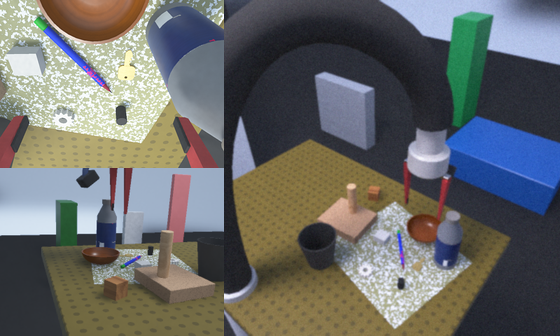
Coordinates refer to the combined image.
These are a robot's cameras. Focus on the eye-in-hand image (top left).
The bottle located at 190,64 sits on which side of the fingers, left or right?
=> right
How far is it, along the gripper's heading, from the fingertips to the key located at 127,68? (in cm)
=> 12.4
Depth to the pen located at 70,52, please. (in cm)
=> 20.3
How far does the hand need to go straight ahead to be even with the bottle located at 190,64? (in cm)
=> 2.5
